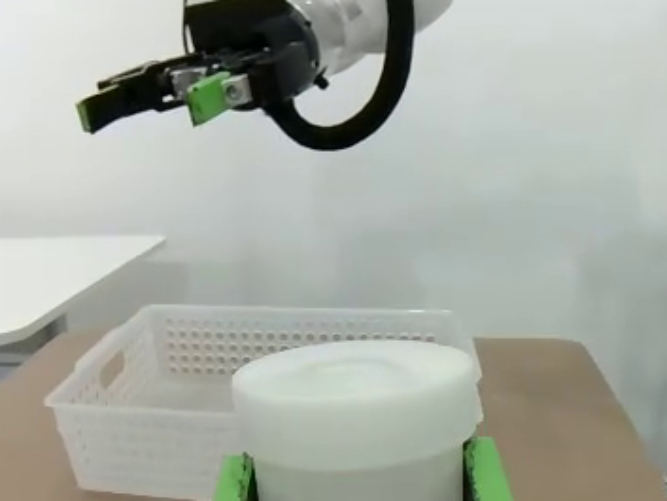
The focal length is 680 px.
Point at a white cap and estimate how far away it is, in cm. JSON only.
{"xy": [339, 407], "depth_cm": 11.7}
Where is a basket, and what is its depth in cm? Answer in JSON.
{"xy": [146, 422], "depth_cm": 42.0}
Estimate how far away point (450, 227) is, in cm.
146.6
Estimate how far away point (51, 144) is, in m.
1.625
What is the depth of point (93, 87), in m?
1.571
